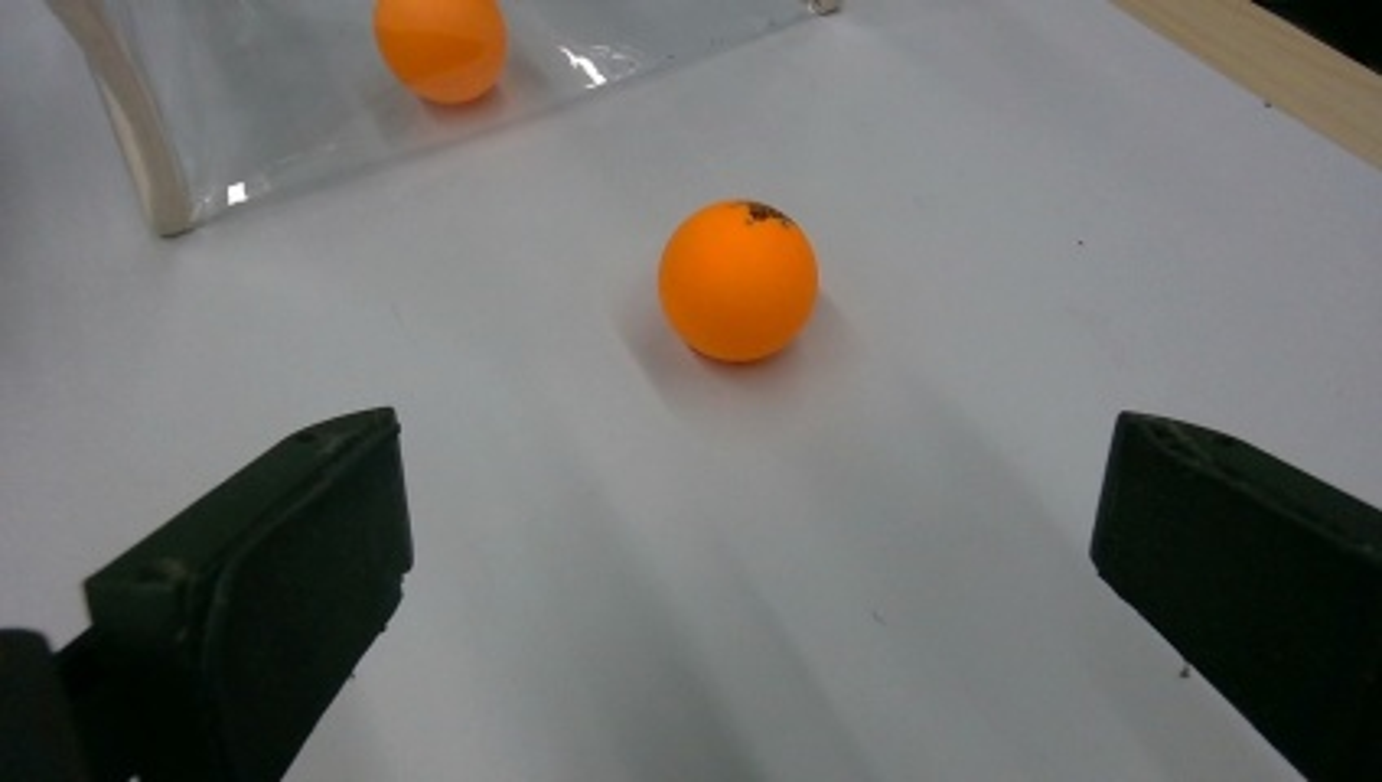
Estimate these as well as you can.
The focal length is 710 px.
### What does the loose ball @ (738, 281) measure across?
3.8 centimeters or so.

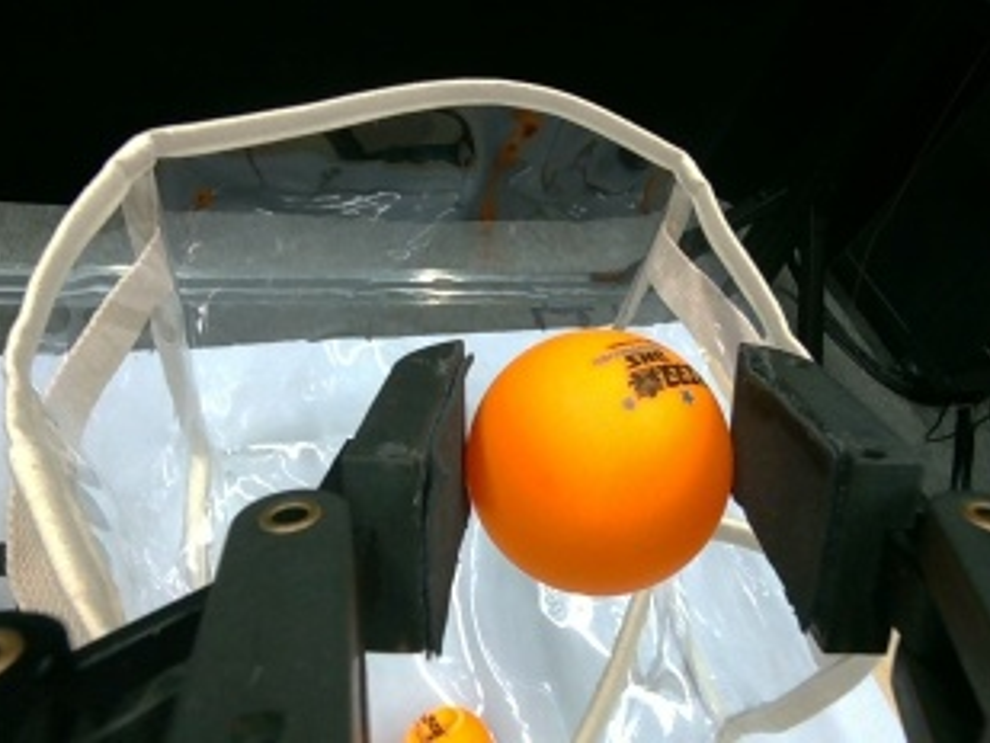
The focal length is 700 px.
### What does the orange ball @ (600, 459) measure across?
3.3 centimeters or so.

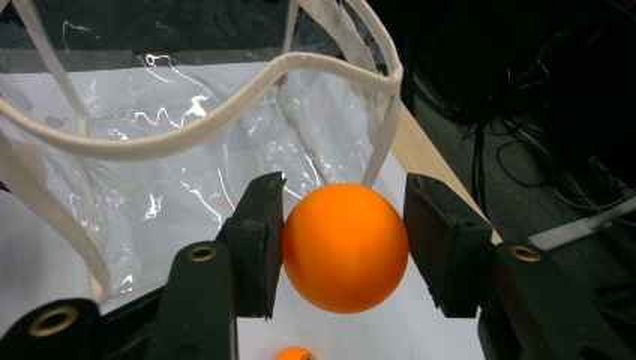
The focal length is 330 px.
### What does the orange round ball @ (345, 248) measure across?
3.5 centimeters or so.

